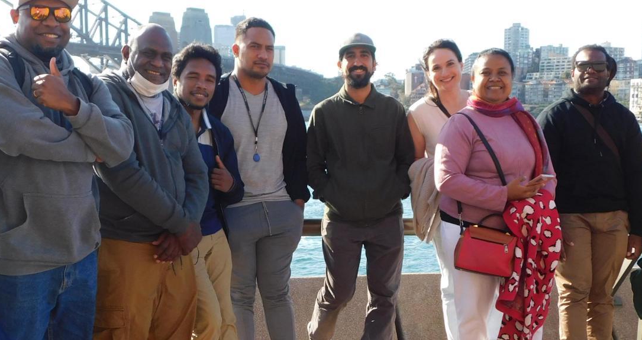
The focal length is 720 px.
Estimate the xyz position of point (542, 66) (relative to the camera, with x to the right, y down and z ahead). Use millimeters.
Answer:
(11471, -5374, 37579)

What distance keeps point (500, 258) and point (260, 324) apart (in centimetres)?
132

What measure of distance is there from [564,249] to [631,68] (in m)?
66.9

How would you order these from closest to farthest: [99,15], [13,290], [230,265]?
1. [13,290]
2. [230,265]
3. [99,15]

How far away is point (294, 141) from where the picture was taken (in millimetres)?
3193

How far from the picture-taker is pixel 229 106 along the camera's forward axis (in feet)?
10.2

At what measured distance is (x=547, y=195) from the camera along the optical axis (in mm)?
3010

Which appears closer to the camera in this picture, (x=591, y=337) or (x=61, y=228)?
(x=61, y=228)

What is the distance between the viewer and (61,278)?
223 centimetres

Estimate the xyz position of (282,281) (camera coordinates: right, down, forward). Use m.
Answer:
(-0.17, 0.48, 3.13)

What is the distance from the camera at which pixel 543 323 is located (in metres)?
3.34

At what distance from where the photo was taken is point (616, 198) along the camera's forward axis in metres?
3.26

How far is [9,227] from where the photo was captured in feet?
6.95

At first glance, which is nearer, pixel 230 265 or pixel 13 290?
pixel 13 290

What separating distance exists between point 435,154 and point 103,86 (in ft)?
4.69

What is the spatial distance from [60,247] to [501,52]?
6.50 ft

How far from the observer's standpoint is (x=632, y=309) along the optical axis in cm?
395

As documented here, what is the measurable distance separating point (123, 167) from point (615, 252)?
7.24 feet

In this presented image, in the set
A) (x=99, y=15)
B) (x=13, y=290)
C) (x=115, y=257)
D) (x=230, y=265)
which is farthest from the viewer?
(x=99, y=15)

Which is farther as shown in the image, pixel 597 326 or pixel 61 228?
pixel 597 326

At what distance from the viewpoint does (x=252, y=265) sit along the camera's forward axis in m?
3.12

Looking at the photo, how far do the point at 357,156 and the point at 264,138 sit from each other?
1.38 feet

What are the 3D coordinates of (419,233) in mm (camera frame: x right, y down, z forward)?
(454, 291, 3361)
